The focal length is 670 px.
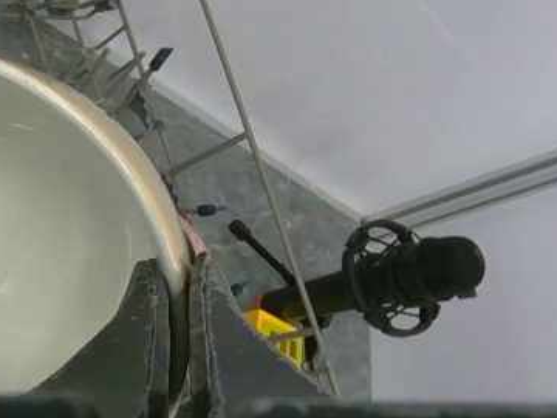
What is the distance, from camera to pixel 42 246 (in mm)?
179

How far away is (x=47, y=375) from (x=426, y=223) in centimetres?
74.2

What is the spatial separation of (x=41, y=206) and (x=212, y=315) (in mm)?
89

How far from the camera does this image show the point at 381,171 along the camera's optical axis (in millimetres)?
830

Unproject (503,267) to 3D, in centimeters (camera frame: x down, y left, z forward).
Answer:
(6.5, -24.9, 79.1)

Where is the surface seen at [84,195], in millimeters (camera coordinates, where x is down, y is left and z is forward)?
(-3, 52, 172)

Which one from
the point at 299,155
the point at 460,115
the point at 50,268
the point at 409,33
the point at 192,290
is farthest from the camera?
the point at 299,155

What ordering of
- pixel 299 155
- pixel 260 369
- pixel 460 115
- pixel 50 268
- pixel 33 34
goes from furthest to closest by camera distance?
pixel 299 155 > pixel 460 115 > pixel 33 34 > pixel 50 268 > pixel 260 369

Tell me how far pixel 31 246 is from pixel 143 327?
93mm

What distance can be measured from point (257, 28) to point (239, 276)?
24.0cm

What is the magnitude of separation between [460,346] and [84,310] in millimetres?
668

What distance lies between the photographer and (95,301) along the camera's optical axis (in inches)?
6.98

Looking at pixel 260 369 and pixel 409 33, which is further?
pixel 409 33

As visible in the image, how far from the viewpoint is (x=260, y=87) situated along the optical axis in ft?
2.321

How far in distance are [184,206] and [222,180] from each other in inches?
2.74

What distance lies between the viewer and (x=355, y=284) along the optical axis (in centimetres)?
55.4

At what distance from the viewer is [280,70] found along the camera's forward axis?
0.682 metres

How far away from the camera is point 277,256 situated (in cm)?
72.6

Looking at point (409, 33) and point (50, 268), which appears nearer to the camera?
point (50, 268)

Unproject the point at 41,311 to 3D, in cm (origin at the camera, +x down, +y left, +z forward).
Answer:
(2.9, 6.7, 18.1)

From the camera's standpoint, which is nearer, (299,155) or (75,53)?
(75,53)

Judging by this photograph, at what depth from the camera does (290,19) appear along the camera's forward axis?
2.053 ft

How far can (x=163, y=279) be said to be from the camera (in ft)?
0.420
